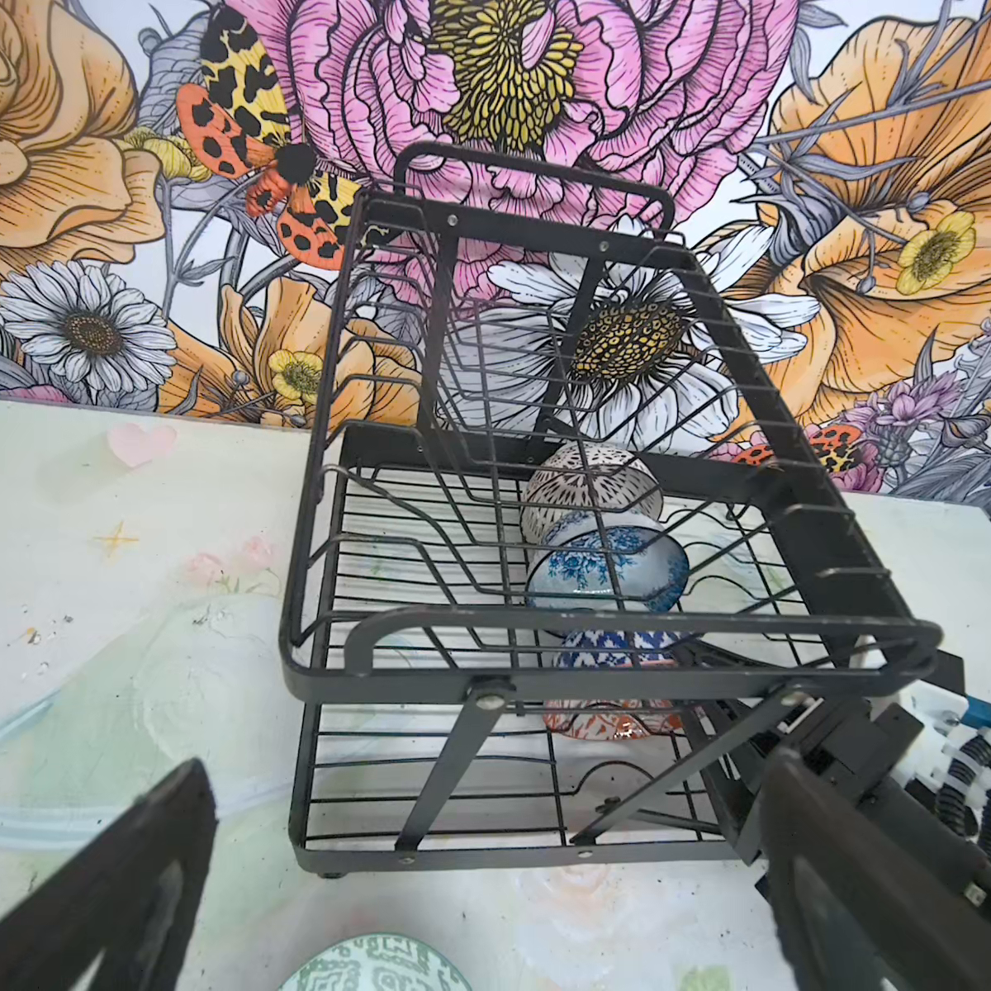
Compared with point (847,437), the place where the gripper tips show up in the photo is lower.
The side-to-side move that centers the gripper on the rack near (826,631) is 10.8 cm right.
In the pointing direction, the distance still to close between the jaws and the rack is 7.4 cm.
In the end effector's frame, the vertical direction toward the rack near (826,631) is down.
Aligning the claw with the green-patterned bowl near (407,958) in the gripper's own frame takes 3.7 cm left and 22.0 cm down.
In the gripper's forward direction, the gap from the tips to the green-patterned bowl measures 7.9 cm.
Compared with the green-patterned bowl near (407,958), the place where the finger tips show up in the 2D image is higher.
